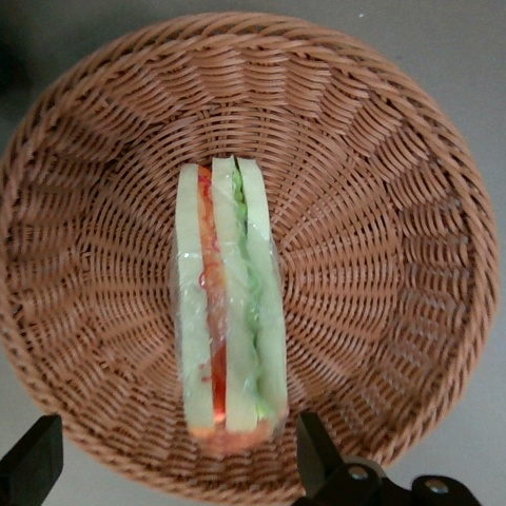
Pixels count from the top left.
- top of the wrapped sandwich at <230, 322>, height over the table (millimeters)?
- about 85 mm
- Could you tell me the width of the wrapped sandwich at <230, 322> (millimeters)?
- about 54 mm
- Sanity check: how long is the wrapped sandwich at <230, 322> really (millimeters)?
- about 165 mm
